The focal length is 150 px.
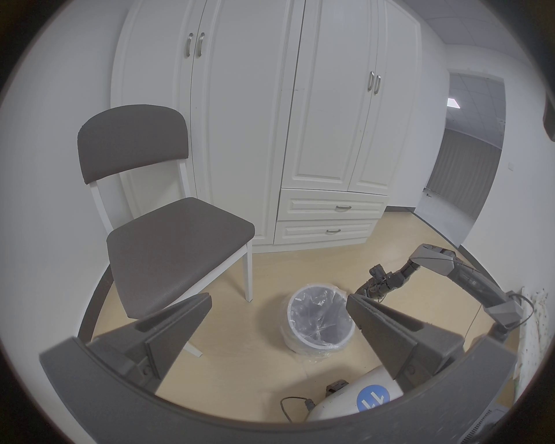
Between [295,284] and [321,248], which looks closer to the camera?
[295,284]

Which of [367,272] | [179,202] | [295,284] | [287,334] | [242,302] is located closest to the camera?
[287,334]

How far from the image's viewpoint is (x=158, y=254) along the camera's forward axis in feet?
0.979

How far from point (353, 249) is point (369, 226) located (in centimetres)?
21.3

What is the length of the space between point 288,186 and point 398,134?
75.6 centimetres

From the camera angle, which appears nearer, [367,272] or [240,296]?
[240,296]

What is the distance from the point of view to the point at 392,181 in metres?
0.836

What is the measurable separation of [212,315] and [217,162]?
68.0 cm

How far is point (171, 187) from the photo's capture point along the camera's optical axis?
59.0cm

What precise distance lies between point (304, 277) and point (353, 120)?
86.8cm

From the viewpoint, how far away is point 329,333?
0.464 meters

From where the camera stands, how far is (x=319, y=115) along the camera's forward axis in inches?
21.87

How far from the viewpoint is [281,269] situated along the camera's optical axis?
0.865m

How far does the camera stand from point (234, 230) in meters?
0.417

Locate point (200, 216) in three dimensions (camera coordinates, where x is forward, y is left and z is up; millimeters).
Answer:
(454, 248, 21)

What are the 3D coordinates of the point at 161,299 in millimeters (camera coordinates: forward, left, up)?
(218, 217, -145)

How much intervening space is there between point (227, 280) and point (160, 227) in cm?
48.0

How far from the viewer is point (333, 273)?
0.863 metres

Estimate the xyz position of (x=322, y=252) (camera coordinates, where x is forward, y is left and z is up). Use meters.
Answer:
(1.018, -0.320, -0.209)

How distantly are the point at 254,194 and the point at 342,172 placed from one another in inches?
18.90

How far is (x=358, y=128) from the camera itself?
61.1 centimetres

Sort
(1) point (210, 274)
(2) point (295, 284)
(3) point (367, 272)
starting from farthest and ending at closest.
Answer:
(3) point (367, 272) → (2) point (295, 284) → (1) point (210, 274)
